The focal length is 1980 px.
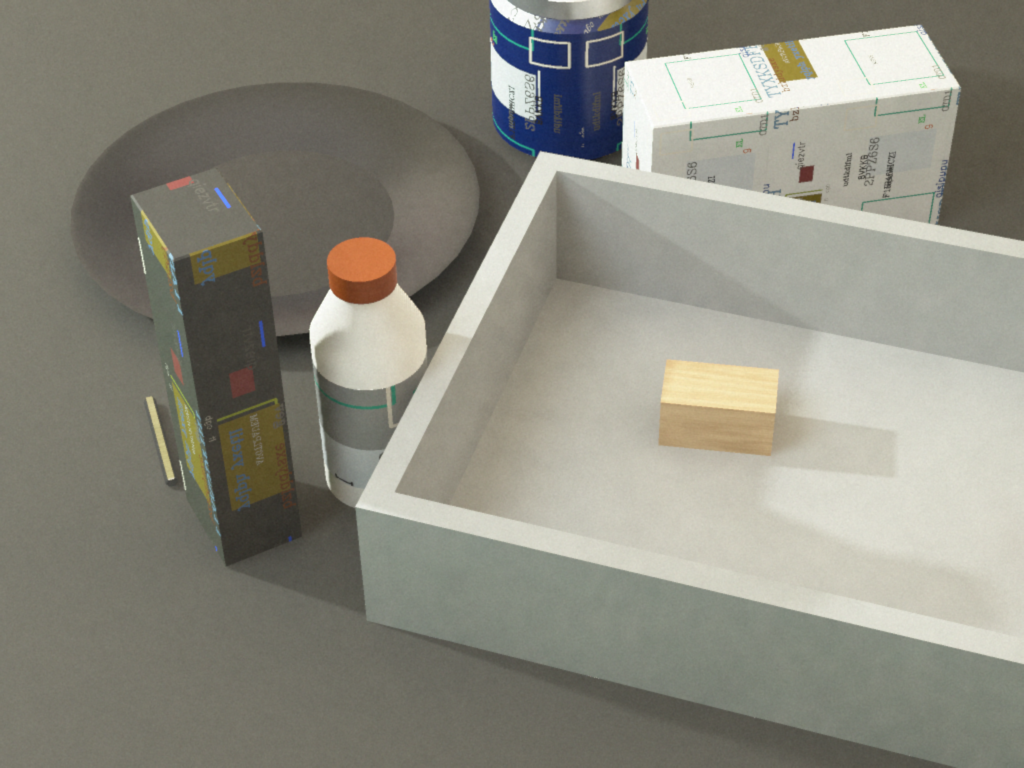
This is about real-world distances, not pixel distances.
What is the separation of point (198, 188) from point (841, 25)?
1.797ft

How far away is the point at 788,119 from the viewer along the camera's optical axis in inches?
40.00

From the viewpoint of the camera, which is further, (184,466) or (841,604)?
(184,466)

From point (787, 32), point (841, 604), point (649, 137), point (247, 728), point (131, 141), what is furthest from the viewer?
point (787, 32)

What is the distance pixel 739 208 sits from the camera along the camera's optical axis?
98.4 cm

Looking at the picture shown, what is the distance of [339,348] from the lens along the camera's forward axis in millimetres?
874

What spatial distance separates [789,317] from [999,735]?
0.284 m

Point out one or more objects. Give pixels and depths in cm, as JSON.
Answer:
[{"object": "bottle", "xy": [363, 361], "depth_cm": 87.3}, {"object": "block", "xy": [718, 407], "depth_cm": 94.0}]

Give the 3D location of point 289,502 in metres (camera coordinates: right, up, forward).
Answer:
(-0.102, -0.054, 0.908)

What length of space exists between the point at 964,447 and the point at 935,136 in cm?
18.2

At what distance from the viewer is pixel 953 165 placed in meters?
1.126

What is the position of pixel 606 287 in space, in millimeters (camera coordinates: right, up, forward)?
(50, 51, 1048)

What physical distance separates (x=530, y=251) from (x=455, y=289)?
0.079 meters

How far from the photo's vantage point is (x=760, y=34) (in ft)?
4.016

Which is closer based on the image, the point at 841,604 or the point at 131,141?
the point at 841,604

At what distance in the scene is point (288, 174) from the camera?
112.2 cm

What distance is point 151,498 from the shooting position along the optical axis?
0.947 m

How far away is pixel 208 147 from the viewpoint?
44.64 inches
